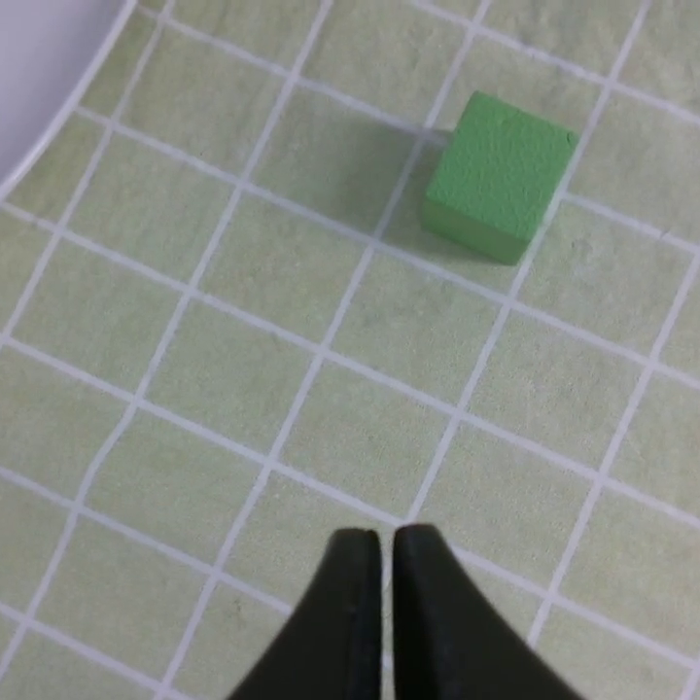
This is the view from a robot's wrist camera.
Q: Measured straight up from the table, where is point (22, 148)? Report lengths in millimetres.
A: It's 20 millimeters up.
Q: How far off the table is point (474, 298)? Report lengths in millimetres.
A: Its height is 0 millimeters.
